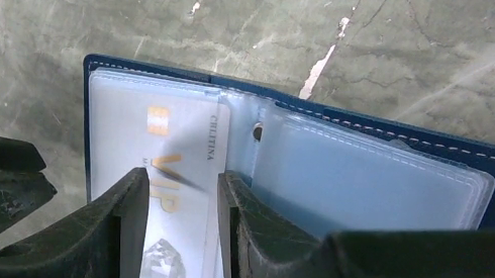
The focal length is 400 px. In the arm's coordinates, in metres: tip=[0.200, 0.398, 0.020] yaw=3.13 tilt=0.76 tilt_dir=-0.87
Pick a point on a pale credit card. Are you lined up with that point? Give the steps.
Pale credit card: pixel (167, 130)
Where the gripper would land if lowered vertically: (195, 169)
Error right in the picture ≈ -0.011 m
Error up in the picture ≈ 0.015 m
Picture right, in the arm's axes = (cos(yaw), sin(yaw)) = (cos(3.13), sin(3.13)) = (-1.000, 0.012)
Picture up, in the arm's axes = (-sin(yaw), cos(yaw)) = (-0.012, -1.000)
Move = error right × picture right + error up × picture up = -0.011 × (-1.000, 0.012) + 0.015 × (-0.012, -1.000) = (0.011, -0.015) m
New position = tip + move = (0.200, 0.398) + (0.011, -0.015) = (0.211, 0.383) m
Distance to move = √(0.011² + (-0.015)²) = 0.019 m
Lined up (within 0.02 m)? 0.019 < 0.02, so yes
